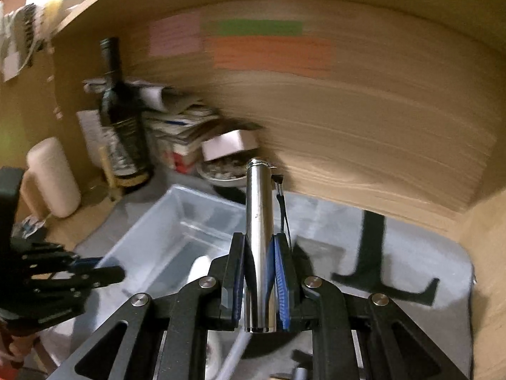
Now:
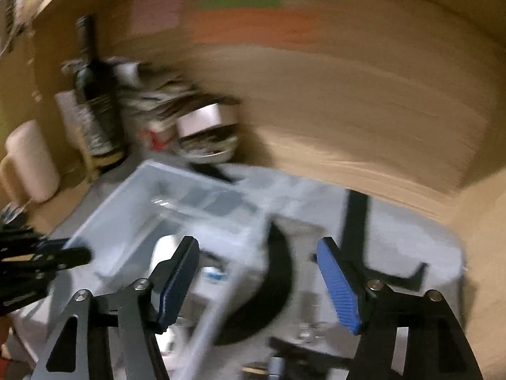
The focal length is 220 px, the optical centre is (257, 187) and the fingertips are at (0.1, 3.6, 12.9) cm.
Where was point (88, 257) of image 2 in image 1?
[122, 276]
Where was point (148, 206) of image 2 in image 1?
[176, 227]
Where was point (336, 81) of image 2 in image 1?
[349, 107]
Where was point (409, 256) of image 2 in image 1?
[422, 272]
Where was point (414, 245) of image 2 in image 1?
[427, 261]
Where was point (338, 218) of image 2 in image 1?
[357, 239]
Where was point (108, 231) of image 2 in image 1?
[137, 251]
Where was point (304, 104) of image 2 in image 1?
[321, 129]
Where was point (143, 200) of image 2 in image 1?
[171, 221]
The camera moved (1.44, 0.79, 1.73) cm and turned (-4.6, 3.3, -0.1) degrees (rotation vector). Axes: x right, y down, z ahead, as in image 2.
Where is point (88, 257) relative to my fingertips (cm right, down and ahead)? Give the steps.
In image 1: (122, 276)
Lens distortion: too large to triangulate
Estimated depth ≈ 15.5 cm
Right of the camera ≈ -16.0 cm
Down from the camera ≈ 6.7 cm
From the fingertips = (right, down, depth) - fingertips = (-16.0, 6.7, 15.5) - (0.1, 3.6, 12.9) = (-16.1, 3.1, 2.6) cm
Between the fingers? no
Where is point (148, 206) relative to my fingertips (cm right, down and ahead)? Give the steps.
In image 1: (176, 227)
Lens distortion: too large to triangulate
Estimated depth ≈ 26.7 cm
Right of the camera ≈ -14.5 cm
Down from the camera ≈ 2.5 cm
From the fingertips = (right, down, depth) - fingertips = (-14.5, 2.5, 26.7) - (0.1, 3.6, 12.9) = (-14.6, -1.1, 13.8) cm
Between the fingers? no
